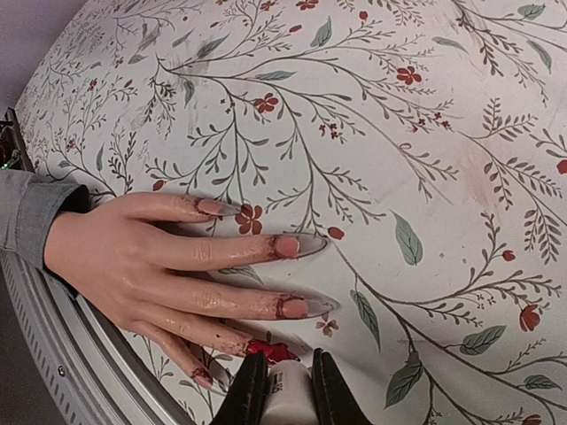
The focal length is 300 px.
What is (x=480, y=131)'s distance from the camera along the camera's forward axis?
13.1 cm

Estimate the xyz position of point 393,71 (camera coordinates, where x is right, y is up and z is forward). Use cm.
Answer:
(6.4, 8.1, 15.6)

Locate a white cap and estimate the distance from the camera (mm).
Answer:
[289, 397], 66 mm

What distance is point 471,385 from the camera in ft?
0.344

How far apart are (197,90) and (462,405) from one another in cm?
25.5

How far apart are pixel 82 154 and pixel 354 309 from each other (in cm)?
27.7

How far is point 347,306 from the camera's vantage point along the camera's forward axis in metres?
0.135

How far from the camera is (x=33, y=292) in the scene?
233 millimetres

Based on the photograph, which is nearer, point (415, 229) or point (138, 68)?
point (415, 229)

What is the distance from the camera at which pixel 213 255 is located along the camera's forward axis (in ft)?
0.465

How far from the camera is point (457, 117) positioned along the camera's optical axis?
0.137m

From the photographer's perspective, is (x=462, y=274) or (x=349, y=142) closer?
(x=462, y=274)

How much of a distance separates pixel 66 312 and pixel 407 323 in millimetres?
263

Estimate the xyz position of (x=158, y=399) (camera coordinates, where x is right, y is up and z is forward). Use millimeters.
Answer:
(-82, -122, 157)

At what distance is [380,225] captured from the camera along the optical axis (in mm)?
140

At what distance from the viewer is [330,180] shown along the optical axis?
0.154 m

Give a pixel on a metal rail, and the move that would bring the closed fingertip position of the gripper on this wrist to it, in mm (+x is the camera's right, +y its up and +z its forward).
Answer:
(80, 354), offset (-170, -66, 97)

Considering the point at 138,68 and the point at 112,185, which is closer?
the point at 112,185
